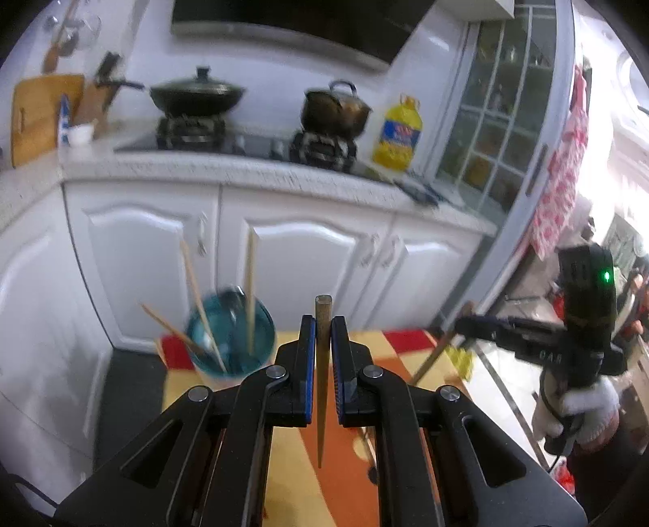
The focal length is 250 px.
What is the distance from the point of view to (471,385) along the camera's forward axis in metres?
1.054

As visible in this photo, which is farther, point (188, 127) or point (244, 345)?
point (188, 127)

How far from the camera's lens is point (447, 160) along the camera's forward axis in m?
1.043

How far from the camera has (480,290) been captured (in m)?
0.848

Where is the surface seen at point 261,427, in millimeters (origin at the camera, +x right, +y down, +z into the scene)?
(-16, 44, 57)

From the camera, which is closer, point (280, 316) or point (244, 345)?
point (244, 345)

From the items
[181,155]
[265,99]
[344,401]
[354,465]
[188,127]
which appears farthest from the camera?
[265,99]

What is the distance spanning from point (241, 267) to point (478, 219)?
75.7 centimetres

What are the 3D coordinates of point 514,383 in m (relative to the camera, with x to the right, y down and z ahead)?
(1.237, 0.757, 1.104)

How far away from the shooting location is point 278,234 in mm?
600

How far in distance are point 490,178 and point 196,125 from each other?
1.107 meters

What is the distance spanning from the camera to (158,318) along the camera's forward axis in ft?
0.638

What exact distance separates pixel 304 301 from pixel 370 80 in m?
0.976

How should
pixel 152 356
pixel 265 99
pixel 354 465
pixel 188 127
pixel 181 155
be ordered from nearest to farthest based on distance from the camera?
pixel 354 465, pixel 181 155, pixel 188 127, pixel 152 356, pixel 265 99

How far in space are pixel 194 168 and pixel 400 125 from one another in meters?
0.840

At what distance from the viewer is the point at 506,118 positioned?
680 mm

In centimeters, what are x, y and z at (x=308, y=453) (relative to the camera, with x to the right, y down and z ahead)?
(-1.8, 27.6, 29.1)

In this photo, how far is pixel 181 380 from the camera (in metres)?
0.329

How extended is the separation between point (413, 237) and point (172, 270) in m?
0.689

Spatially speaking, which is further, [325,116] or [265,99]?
[265,99]

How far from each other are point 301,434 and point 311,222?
18.18 inches

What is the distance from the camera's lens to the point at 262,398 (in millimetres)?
67

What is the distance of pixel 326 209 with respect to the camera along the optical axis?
588 millimetres
